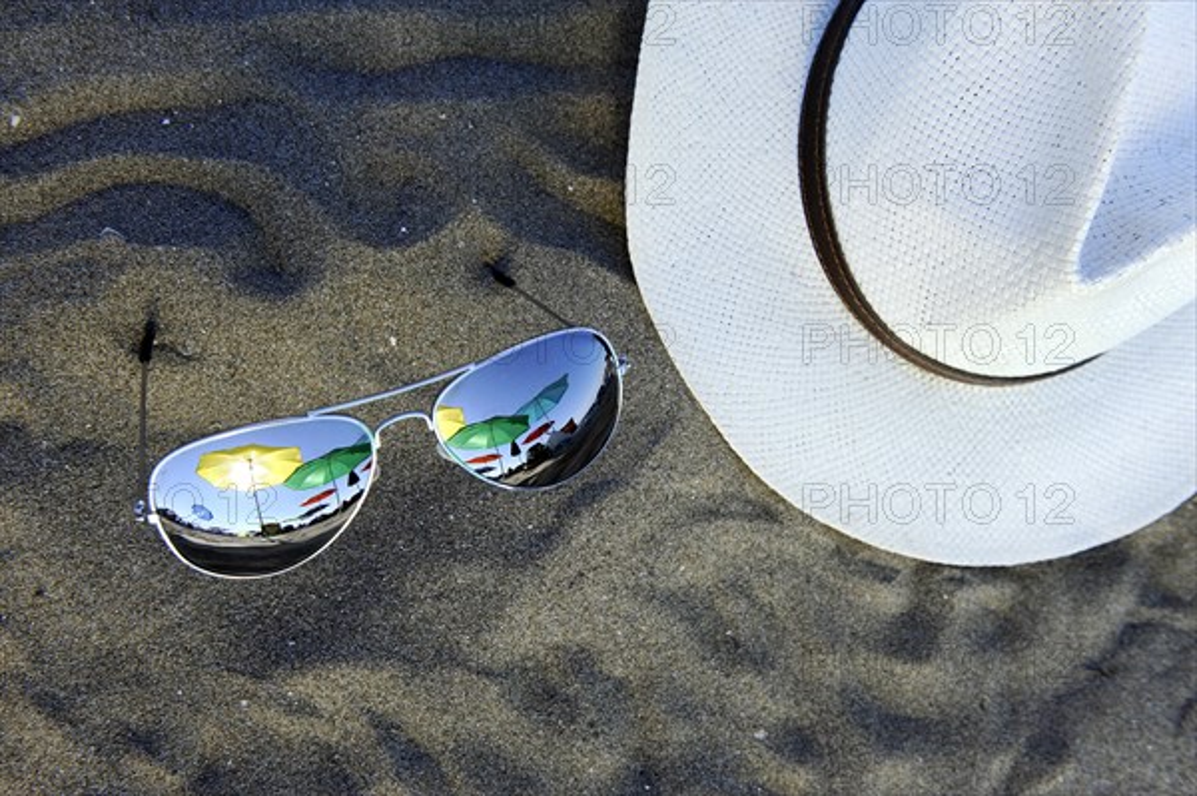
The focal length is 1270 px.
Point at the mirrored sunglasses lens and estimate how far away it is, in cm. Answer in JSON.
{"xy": [262, 493], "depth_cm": 34.1}
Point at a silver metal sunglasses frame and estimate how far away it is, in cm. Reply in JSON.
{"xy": [378, 443], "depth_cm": 35.3}
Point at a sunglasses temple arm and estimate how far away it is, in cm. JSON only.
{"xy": [144, 409], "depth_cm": 34.2}
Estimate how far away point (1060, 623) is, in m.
0.419
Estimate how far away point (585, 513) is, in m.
0.384
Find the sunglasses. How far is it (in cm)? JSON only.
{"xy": [340, 465], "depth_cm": 34.8}
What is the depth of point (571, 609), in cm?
38.4
